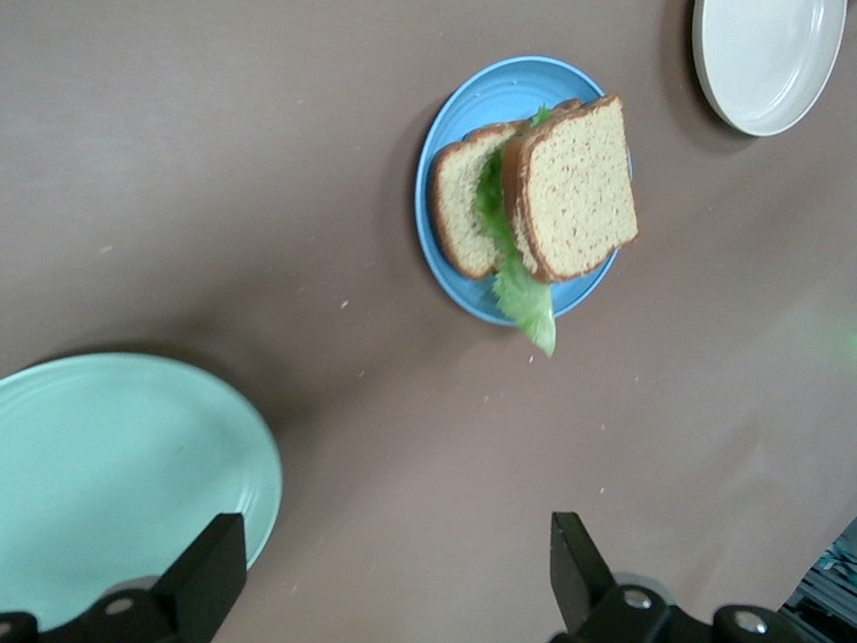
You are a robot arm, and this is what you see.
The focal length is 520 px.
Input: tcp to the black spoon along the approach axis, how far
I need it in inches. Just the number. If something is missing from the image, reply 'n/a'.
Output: n/a
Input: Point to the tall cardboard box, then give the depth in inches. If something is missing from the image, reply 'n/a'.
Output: n/a
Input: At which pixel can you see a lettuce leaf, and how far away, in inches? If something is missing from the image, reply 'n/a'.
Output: (x=526, y=287), 14.7 inches
